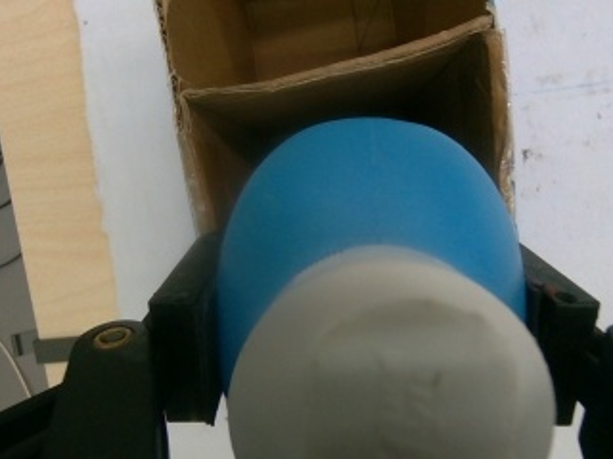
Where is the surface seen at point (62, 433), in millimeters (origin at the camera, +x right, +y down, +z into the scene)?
(-31, 26, 53)

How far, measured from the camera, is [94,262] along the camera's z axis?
1.098 feet

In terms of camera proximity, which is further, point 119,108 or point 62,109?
point 62,109

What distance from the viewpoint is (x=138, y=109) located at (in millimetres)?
300

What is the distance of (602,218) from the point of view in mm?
276

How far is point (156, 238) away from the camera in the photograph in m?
0.310

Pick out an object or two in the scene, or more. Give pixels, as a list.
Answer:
- blue bottle [366, 209]

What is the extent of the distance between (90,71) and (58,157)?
2.92 inches

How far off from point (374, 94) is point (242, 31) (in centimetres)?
13.1

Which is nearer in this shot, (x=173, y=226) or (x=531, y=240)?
(x=531, y=240)

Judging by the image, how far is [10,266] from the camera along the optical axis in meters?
1.041

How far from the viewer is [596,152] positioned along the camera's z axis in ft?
0.892

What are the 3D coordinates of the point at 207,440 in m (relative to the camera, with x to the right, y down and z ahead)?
(-0.077, 0.166, 0.326)

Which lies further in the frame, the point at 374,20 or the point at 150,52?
the point at 150,52

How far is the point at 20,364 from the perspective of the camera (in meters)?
1.075

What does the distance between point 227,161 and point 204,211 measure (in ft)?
0.125

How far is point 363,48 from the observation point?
276 mm

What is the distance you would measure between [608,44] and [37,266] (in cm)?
44.8
